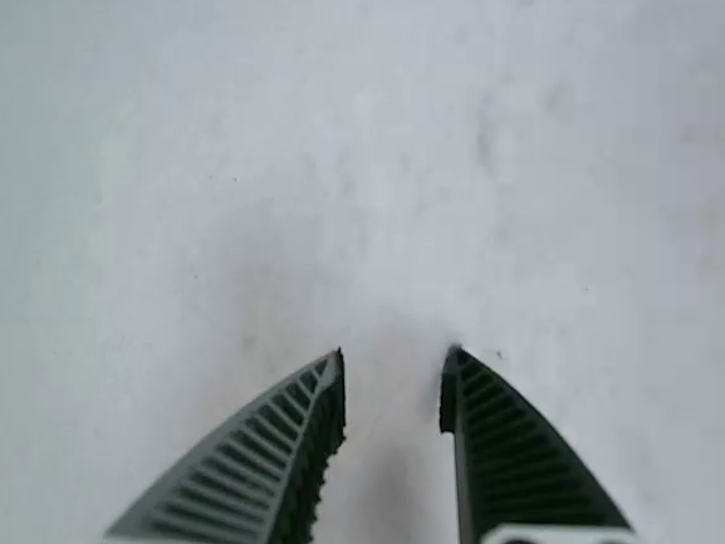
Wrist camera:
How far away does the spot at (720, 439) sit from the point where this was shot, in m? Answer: 0.128 meters.
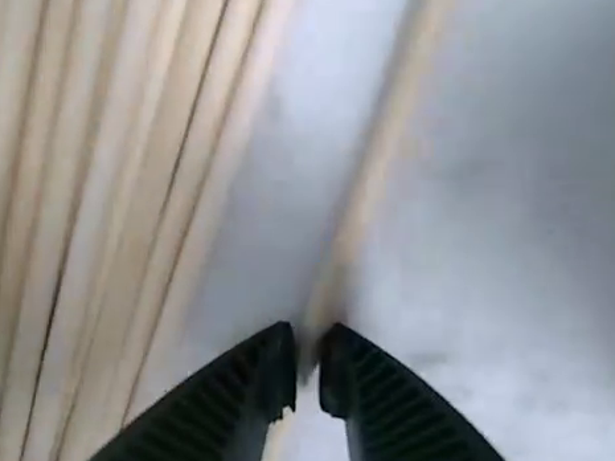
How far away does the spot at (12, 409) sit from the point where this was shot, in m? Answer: 0.145 meters.
